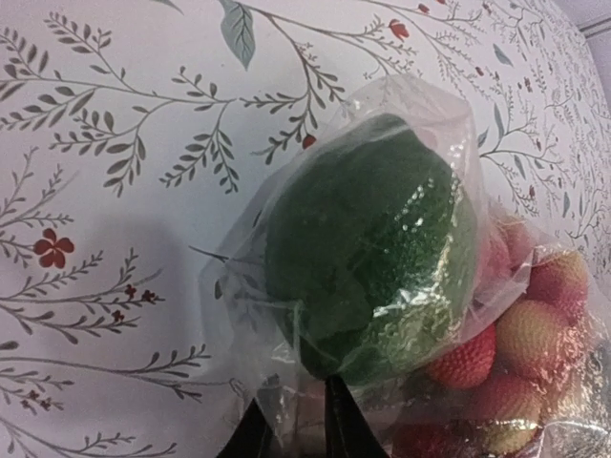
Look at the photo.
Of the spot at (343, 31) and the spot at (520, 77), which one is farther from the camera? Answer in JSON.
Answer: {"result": "spot at (520, 77)"}
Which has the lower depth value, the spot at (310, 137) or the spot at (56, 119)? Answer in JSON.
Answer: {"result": "spot at (56, 119)"}
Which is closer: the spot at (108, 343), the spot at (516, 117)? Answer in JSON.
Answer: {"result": "spot at (108, 343)"}
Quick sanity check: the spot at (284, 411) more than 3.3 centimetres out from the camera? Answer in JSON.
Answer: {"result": true}
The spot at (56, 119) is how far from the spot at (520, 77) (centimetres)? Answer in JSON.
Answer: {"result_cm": 33.4}
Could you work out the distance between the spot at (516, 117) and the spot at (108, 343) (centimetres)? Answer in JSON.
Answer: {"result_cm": 29.8}
